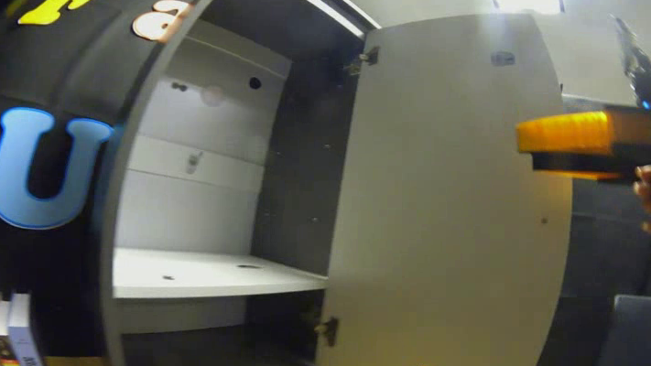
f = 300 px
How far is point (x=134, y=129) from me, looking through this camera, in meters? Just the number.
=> 0.247
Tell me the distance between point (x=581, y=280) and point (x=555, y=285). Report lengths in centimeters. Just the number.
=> 112.9
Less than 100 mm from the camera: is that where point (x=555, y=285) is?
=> No
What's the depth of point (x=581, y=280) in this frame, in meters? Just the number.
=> 0.871
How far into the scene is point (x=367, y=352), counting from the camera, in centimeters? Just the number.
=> 38.4
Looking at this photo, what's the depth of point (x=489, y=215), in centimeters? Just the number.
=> 32.7
